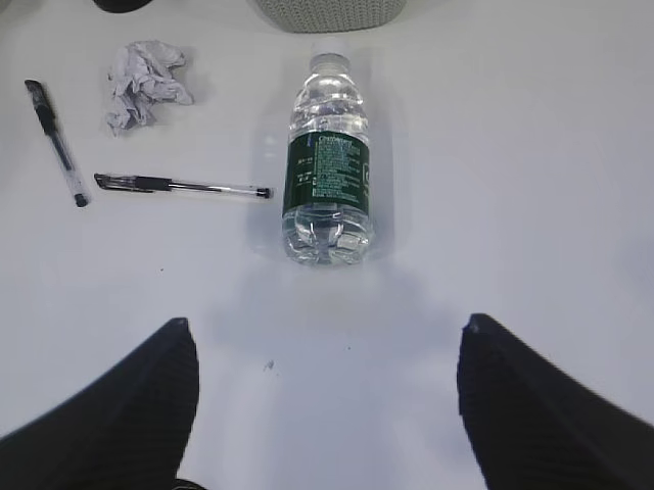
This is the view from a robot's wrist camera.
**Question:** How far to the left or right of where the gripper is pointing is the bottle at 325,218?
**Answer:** The left/right gap between the gripper fingers and the bottle at 325,218 measures 4 millimeters right.

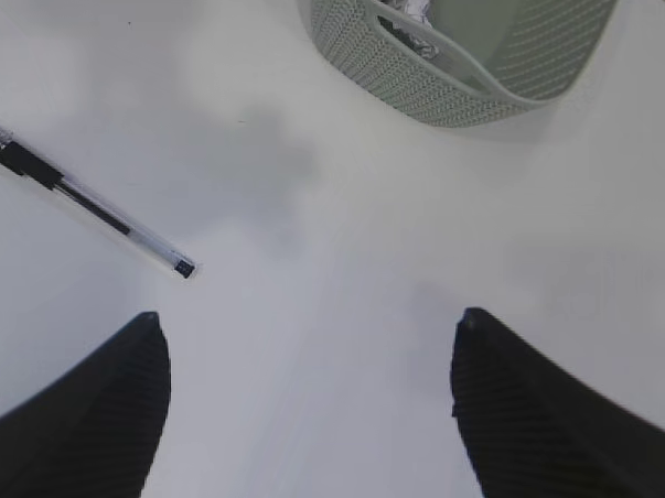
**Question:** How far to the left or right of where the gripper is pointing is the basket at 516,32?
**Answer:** The left/right gap between the gripper fingers and the basket at 516,32 measures 150 millimeters right.

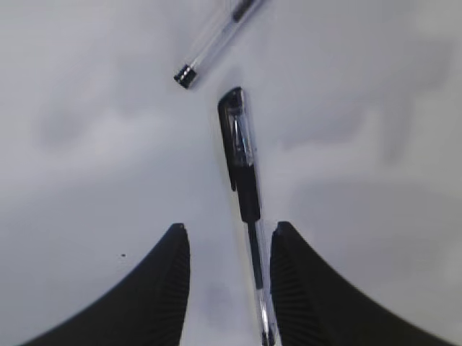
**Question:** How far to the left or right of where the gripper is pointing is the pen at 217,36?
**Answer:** The left/right gap between the gripper fingers and the pen at 217,36 measures 4 millimeters left.

